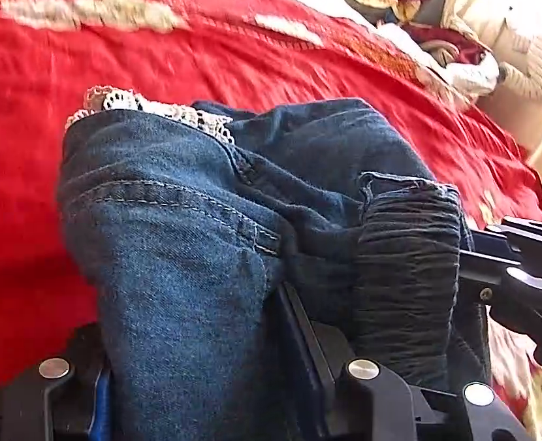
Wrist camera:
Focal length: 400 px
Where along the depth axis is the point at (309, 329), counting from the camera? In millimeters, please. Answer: 99 millimeters
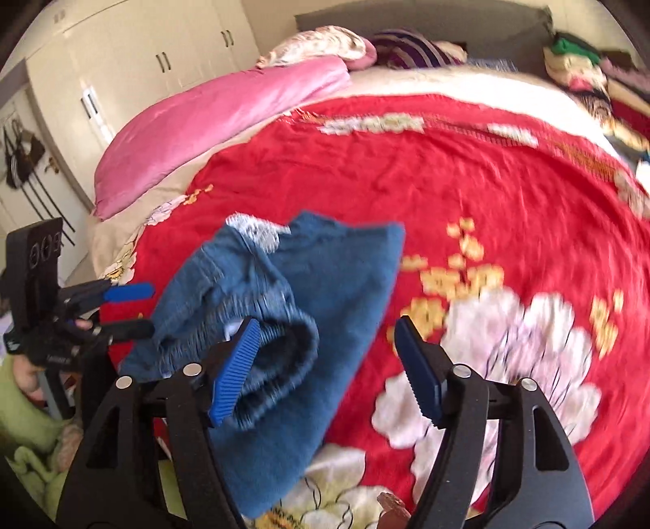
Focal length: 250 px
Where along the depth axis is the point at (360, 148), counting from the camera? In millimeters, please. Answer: 341 millimeters
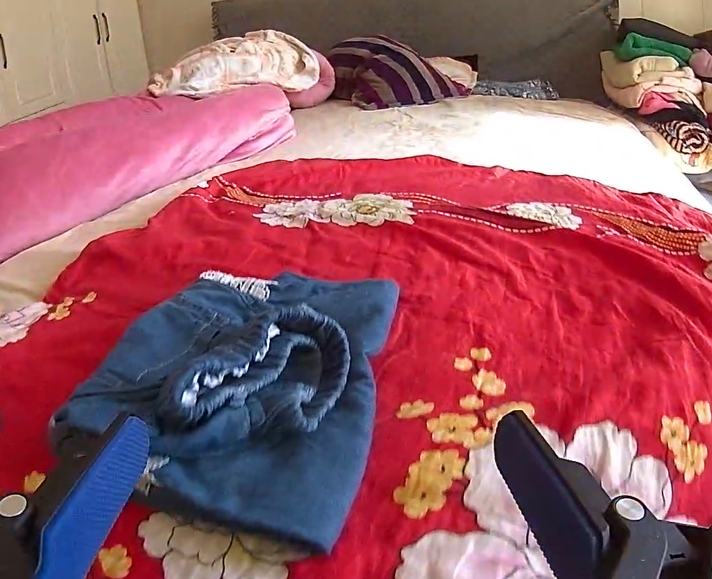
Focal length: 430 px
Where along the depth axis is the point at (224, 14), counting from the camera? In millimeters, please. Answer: 2038 millimeters
